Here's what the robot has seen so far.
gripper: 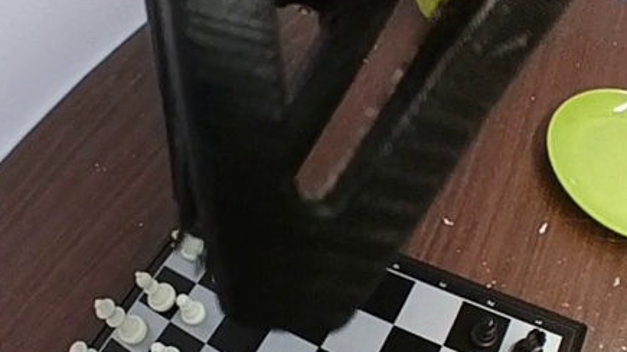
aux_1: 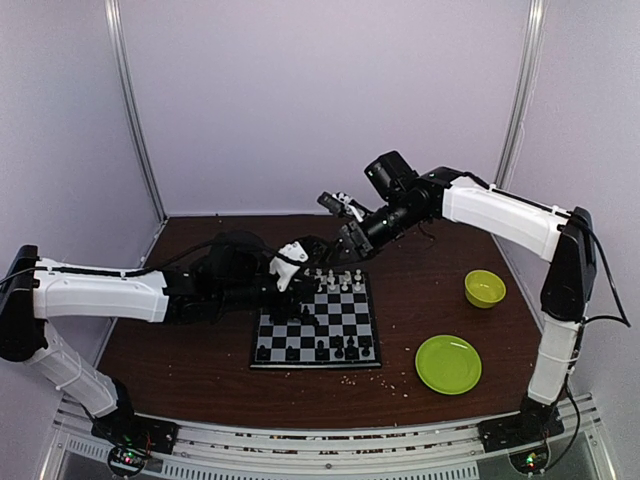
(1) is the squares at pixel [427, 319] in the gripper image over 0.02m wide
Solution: Yep
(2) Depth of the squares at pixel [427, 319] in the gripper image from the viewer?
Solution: 0.272m
